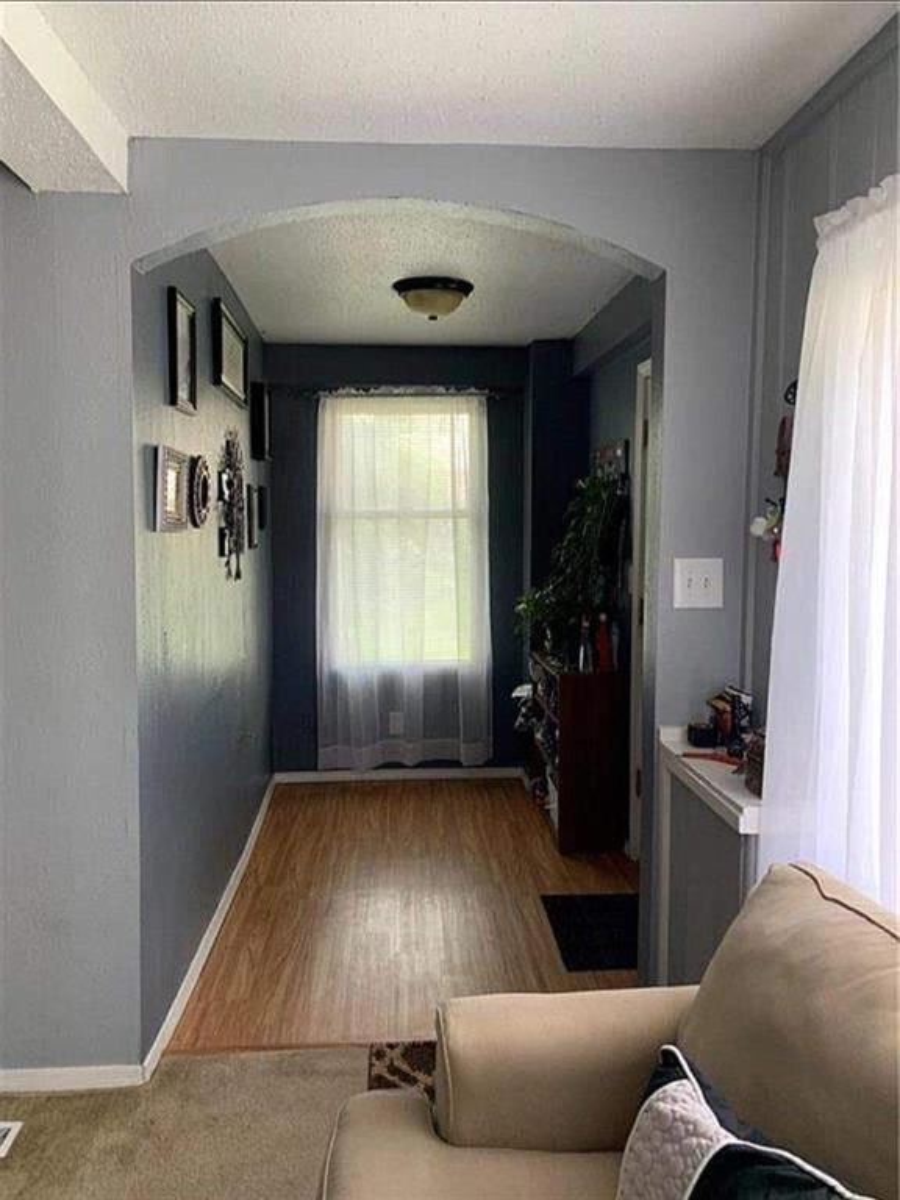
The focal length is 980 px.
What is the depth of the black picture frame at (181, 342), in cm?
284.2
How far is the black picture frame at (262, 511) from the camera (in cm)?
497.3
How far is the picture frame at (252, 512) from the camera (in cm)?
448.8
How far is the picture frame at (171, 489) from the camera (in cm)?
272.7
